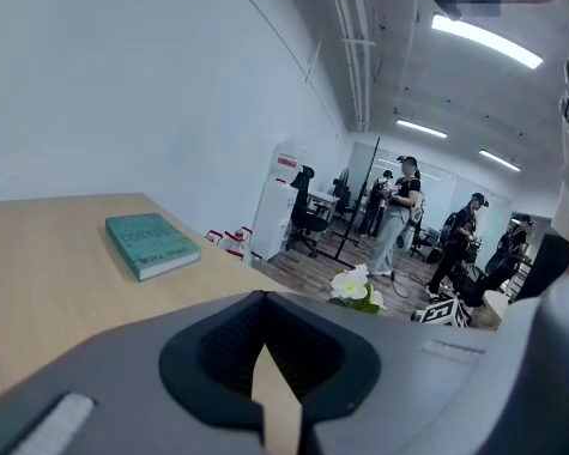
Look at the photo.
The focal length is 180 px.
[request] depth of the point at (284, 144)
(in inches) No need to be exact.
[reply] Close to 66 in.
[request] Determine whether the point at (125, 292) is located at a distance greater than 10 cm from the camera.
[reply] Yes
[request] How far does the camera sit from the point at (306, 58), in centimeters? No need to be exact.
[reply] I'd estimate 146 cm.
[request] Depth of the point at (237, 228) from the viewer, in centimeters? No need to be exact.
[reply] Close to 169 cm.
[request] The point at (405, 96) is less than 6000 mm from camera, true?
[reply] Yes
